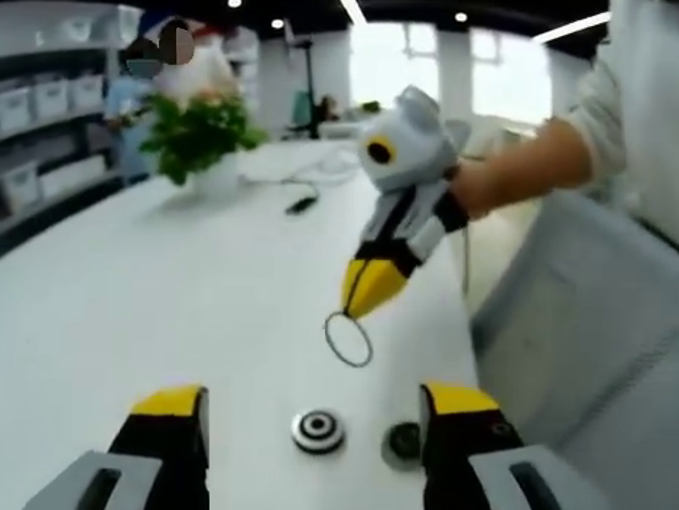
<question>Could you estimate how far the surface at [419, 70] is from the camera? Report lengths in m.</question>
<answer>The camera is 4.25m from the surface at [419, 70].</answer>
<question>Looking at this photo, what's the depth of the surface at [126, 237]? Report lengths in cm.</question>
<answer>It's roughly 60cm from the lens.</answer>
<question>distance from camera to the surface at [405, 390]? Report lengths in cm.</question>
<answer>I'd say 27cm.</answer>
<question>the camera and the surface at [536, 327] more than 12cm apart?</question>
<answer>Yes</answer>
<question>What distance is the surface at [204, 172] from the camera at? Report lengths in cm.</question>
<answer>Around 76cm.</answer>
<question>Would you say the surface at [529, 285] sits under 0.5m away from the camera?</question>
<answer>Yes</answer>
